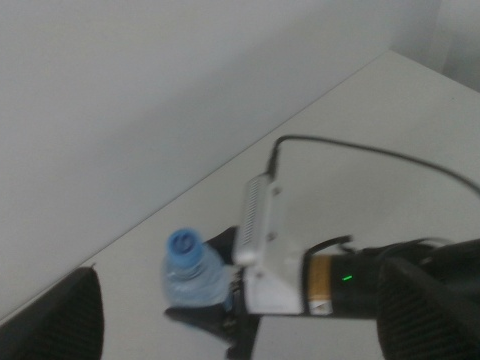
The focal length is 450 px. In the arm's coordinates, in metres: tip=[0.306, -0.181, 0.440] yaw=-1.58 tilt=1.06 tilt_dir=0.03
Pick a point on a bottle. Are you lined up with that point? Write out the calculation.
Bottle: at (195, 274)
Spot straight below the gripper: below the image
Offset right in the image ≈ -0.054 m
Offset up in the image ≈ 0.147 m
Image right, in the arm's axes = (cos(yaw), sin(yaw)) = (cos(-1.58), sin(-1.58)) = (-0.009, -1.000)
Image up, in the arm's axes = (-sin(yaw), cos(yaw)) = (1.000, -0.009)
Move = offset right × image right + offset up × image up = -0.054 × (-0.009, -1.000) + 0.147 × (1.000, -0.009) = (0.147, 0.053) m
Target = tip + move = (0.306, -0.181) + (0.147, 0.053) = (0.453, -0.128) m
Distance to move = √(0.147² + 0.053²) = 0.156 m
Lined up (within 0.02 m)? 0.156 ≥ 0.02, so no
